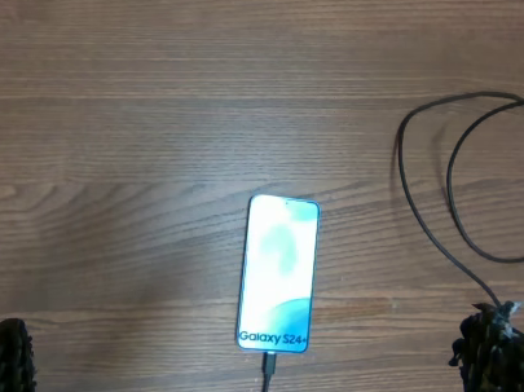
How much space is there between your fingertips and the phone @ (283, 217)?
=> roughly 35.5 cm
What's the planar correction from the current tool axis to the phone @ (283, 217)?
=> right 5.1 cm / down 14.7 cm
